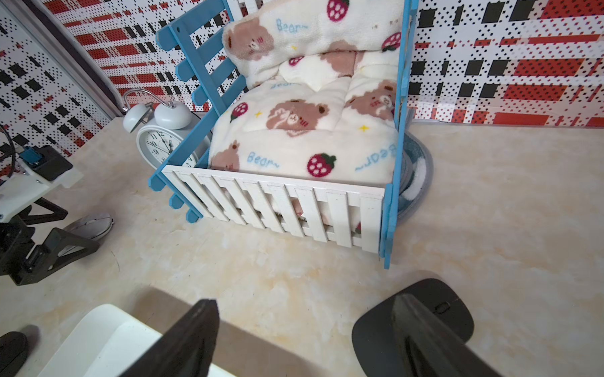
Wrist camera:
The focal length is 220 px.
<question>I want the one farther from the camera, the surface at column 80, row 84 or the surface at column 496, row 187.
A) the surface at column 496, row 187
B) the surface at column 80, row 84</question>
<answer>B</answer>
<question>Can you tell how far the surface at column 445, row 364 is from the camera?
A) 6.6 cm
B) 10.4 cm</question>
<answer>A</answer>
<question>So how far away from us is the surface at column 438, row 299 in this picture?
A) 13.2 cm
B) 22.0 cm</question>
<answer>B</answer>
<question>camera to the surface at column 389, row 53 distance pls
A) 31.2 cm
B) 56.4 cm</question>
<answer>A</answer>
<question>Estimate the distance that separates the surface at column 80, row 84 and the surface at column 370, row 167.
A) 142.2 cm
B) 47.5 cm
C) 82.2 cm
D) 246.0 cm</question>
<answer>C</answer>
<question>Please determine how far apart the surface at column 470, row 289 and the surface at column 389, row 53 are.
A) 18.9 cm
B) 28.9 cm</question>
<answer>B</answer>
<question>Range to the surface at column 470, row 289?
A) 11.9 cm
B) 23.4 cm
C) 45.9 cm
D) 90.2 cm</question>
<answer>B</answer>
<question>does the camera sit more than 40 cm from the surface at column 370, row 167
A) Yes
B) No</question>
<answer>B</answer>
